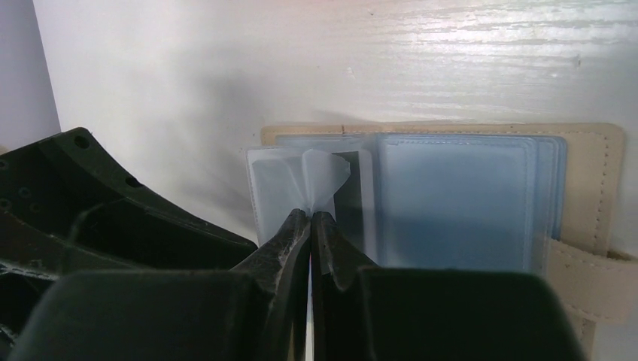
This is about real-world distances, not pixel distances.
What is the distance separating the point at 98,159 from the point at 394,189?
0.509 feet

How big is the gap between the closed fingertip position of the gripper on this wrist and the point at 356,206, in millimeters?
22

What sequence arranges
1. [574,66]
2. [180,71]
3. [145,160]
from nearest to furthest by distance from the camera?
[574,66]
[180,71]
[145,160]

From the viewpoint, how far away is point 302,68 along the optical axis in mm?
172

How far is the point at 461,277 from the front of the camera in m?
0.033

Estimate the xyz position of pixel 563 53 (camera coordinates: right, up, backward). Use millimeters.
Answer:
(79, 40, -103)

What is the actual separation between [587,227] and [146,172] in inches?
13.74

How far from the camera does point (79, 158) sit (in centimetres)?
16.5

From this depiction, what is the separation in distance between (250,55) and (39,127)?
527 mm

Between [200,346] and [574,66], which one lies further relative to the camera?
[574,66]

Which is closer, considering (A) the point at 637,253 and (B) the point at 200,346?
(B) the point at 200,346

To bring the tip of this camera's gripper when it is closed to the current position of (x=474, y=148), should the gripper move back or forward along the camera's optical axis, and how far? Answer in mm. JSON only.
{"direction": "back", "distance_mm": 25}

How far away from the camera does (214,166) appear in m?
0.248

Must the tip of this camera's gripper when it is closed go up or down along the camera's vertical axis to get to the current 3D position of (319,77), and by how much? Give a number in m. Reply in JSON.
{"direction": "up", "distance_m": 0.070}

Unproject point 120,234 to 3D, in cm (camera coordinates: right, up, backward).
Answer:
(-10.5, -3.0, -17.3)

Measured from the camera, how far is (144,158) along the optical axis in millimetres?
327

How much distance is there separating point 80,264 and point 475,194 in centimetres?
16.2

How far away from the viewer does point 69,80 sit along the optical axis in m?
0.426

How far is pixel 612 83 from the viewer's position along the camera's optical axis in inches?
3.81

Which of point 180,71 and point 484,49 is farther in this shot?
point 180,71

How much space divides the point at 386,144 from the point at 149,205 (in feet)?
0.404

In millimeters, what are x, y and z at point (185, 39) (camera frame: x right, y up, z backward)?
(-95, 101, -233)

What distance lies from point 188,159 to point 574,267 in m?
0.256

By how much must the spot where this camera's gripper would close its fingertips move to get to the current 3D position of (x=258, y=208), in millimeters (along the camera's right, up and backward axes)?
(-26, 4, -8)

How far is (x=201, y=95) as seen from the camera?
237 millimetres

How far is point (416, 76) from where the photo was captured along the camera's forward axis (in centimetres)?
13.4

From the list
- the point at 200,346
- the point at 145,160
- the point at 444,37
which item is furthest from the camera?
the point at 145,160
